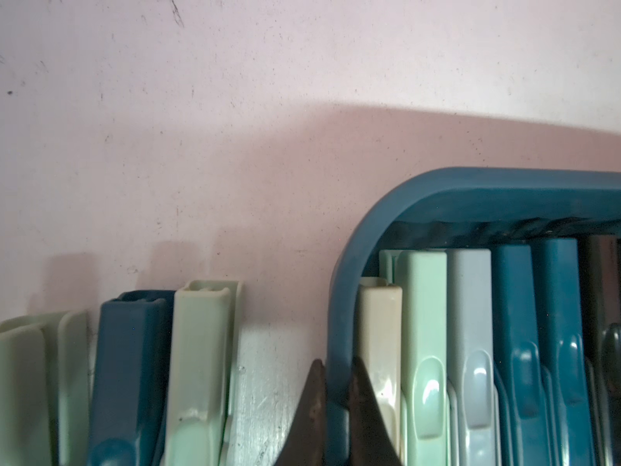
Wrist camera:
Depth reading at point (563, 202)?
Around 11.1 cm.
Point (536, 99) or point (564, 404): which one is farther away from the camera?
Point (536, 99) is more distant.
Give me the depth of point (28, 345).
10.7 cm from the camera.
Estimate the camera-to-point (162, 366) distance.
It's 11.9 cm away.
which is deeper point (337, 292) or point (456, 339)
My answer is point (456, 339).
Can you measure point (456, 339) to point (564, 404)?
About 7.2 cm apart.
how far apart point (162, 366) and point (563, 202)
Estimated: 19.3 cm.
